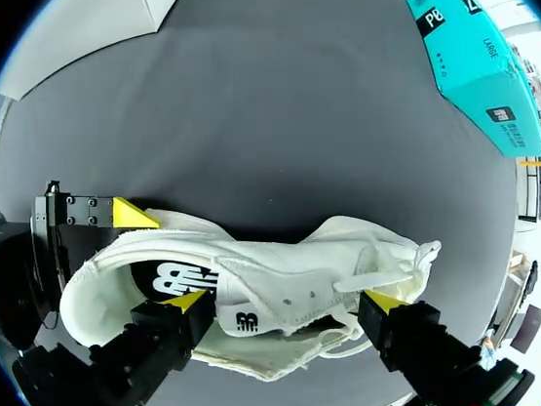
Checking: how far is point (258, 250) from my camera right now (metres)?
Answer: 0.119
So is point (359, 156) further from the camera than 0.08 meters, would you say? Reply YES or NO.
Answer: YES
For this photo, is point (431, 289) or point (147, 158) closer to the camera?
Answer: point (147, 158)
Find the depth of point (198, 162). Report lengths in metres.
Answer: 0.166
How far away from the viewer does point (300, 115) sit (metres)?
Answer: 0.177
